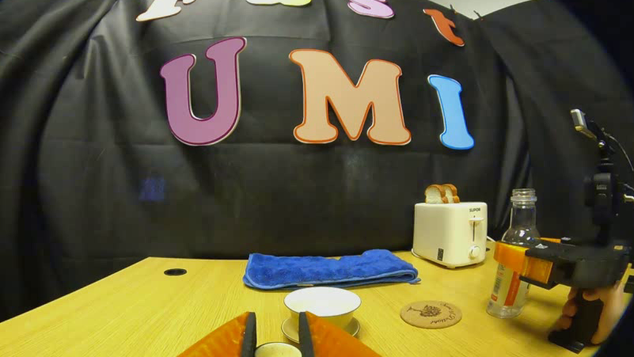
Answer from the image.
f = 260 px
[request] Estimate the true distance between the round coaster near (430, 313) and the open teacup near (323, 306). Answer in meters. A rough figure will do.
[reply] about 0.17 meters
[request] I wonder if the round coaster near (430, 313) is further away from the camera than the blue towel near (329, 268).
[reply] no
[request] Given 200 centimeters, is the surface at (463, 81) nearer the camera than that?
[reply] yes
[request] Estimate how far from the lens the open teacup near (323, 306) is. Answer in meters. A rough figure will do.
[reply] about 0.23 meters
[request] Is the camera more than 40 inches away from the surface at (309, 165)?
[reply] no
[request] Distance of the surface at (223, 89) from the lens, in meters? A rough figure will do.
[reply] about 0.50 meters
